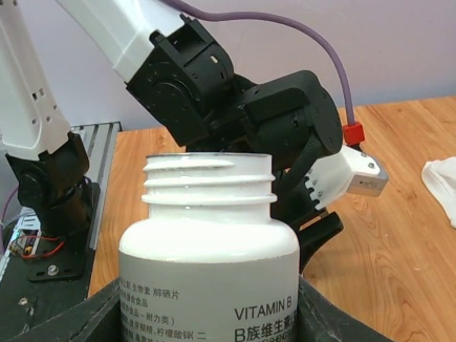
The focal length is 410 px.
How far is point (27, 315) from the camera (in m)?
0.485
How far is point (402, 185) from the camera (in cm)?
63.0
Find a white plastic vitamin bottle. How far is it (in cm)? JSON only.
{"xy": [209, 266], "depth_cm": 9.2}
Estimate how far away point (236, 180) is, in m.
0.097
